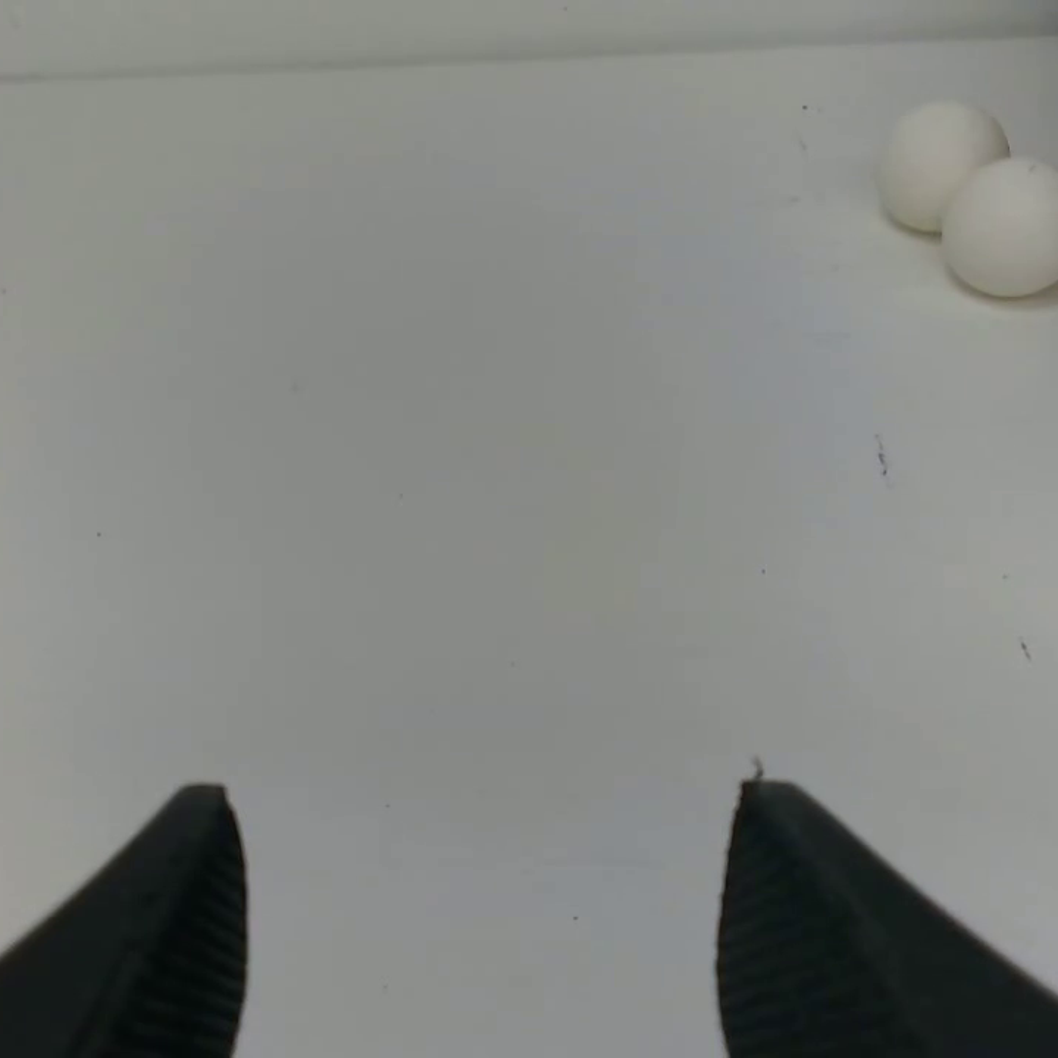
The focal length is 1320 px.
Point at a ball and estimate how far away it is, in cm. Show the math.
Location: (949, 141)
Endpoints: (896, 124), (962, 185)
Span in pixels = √((962 - 896)² + (185 - 124)²) = 90 px
Actual span ≈ 2.9 cm
Distance from the camera = focal length · actual span / span in pixels = 1320 · 2.9 / 90 = 42.5 cm
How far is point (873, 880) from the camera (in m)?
0.096
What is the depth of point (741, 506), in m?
0.343
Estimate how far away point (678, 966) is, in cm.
25.2
